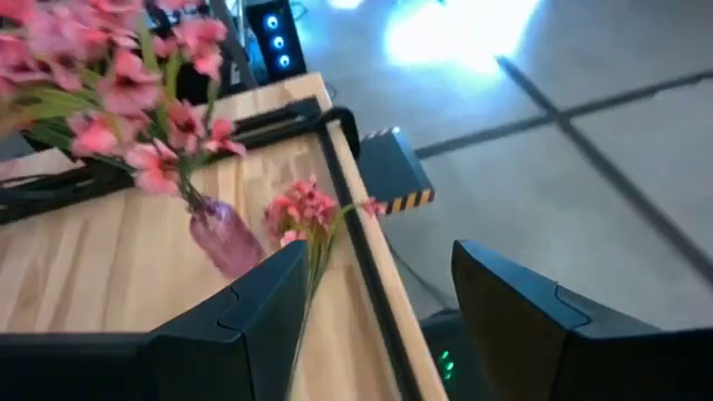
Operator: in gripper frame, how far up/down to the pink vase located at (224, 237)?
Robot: Down: 0.142m
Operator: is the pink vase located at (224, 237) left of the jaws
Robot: Yes
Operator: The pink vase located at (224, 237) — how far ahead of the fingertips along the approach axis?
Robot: Approximately 0.290m
